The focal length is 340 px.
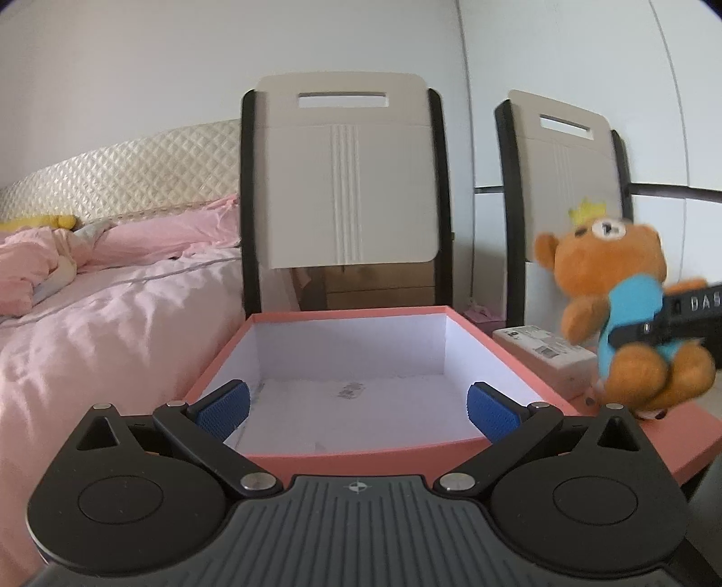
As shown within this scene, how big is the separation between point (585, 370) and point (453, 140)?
1275 millimetres

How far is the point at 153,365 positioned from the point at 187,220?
2.625 feet

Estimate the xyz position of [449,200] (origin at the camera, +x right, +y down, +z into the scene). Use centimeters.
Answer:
(15.2, -17.0, 52.4)

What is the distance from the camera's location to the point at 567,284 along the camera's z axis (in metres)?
0.25

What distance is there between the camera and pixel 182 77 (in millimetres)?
1110

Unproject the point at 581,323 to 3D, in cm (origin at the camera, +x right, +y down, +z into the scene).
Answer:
(16.1, 1.5, 20.4)

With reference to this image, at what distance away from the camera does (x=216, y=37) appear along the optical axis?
3.545ft

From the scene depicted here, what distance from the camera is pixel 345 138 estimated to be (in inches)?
19.63

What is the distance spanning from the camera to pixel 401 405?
0.45 meters

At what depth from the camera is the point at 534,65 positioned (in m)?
0.78

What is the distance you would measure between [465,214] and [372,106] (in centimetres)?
104.1

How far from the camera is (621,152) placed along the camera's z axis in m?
0.53

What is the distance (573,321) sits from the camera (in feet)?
0.68

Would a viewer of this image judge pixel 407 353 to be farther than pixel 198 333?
Yes

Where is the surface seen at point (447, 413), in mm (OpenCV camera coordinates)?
(120, 146, 422)

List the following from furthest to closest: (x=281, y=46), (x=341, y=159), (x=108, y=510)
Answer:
(x=281, y=46), (x=341, y=159), (x=108, y=510)

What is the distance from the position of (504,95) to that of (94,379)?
1.40 metres

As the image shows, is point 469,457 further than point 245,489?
Yes

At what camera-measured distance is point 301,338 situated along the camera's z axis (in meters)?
0.51

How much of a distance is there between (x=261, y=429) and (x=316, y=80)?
54.3 centimetres

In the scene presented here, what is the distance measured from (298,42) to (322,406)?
1.47m

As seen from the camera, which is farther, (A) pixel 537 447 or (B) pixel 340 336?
(B) pixel 340 336

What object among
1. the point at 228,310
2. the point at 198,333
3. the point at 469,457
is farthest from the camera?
the point at 228,310
